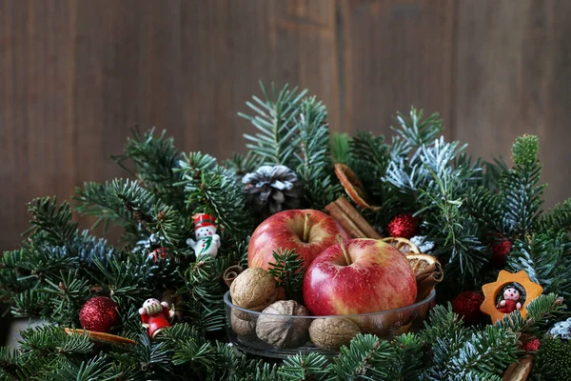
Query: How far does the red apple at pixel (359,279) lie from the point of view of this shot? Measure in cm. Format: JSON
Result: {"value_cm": 59.2}
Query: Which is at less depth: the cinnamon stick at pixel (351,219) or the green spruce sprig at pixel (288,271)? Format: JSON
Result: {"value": "green spruce sprig"}
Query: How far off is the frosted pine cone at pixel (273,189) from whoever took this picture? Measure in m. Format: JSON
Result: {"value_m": 0.735}
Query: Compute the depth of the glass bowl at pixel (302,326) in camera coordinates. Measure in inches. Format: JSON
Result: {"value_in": 22.8}
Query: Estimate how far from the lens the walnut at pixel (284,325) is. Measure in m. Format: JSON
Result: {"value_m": 0.580}
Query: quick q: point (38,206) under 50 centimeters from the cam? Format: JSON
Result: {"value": false}
